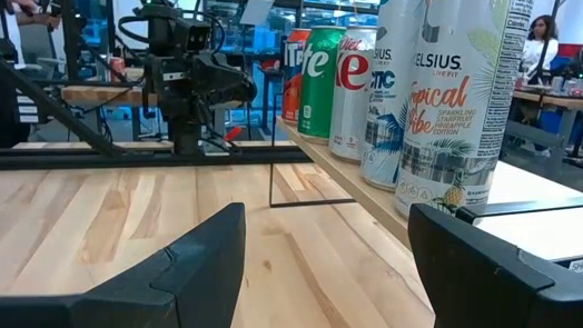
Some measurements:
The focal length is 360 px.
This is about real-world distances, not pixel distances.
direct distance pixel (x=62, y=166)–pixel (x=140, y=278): 69.3cm
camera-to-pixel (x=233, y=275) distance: 8.9cm
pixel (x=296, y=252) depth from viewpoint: 42.0cm
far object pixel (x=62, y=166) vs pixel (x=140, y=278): pixel (x=62, y=166)
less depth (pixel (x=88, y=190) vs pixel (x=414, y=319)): pixel (x=414, y=319)
